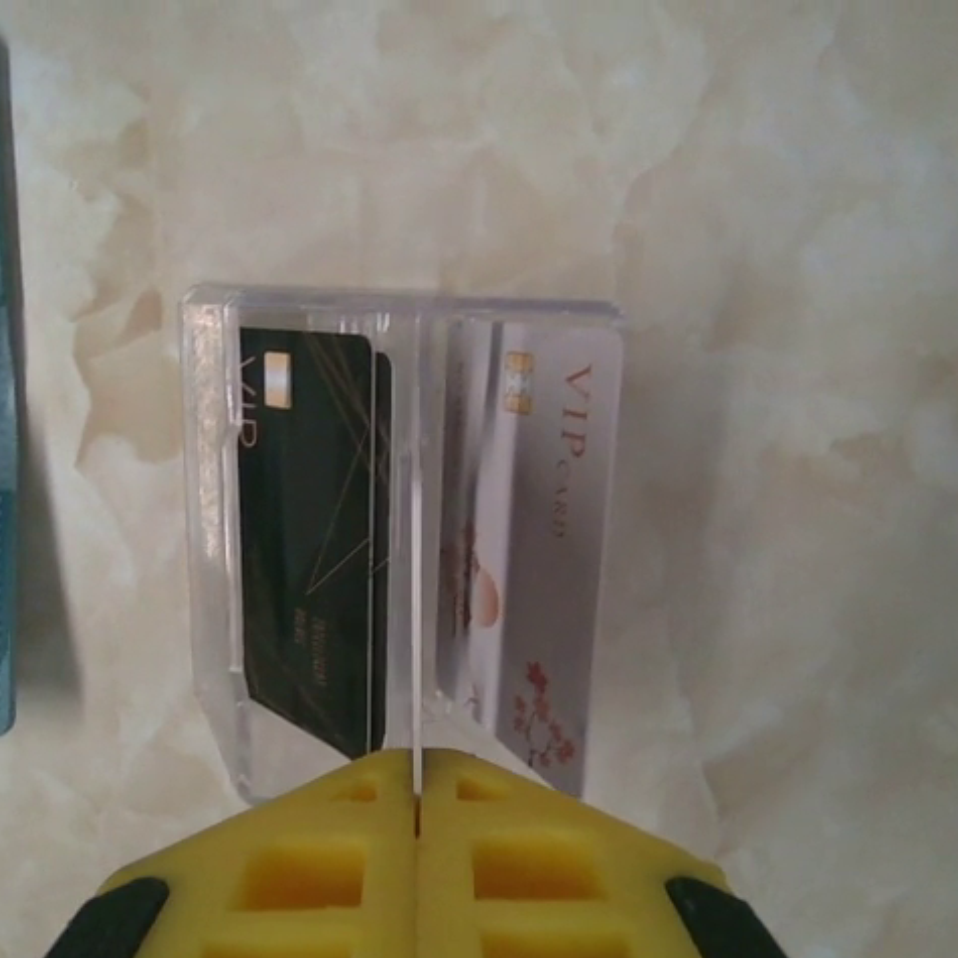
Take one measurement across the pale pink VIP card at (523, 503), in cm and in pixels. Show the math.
Real size ≈ 8.2 cm
Edges: (505, 743), (537, 325)
Size in the image = √((537 - 505)² + (743 - 325)²) = 419 px
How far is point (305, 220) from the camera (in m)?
0.181
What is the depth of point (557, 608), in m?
0.141
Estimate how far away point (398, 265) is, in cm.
18.4
